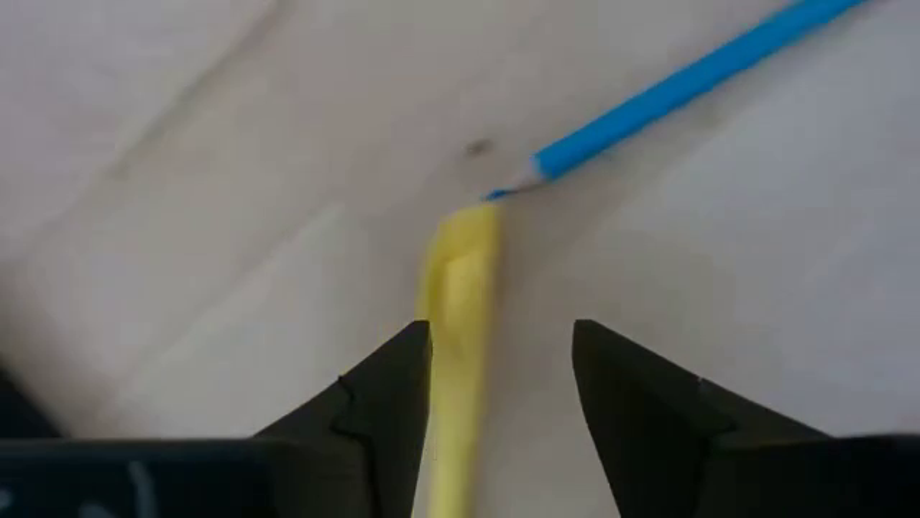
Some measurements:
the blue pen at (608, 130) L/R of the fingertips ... Right.
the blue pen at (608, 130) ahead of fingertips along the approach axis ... 2 cm.
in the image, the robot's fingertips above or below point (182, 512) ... Above.
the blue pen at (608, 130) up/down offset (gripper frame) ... 5 cm up.
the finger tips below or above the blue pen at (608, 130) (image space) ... Below.
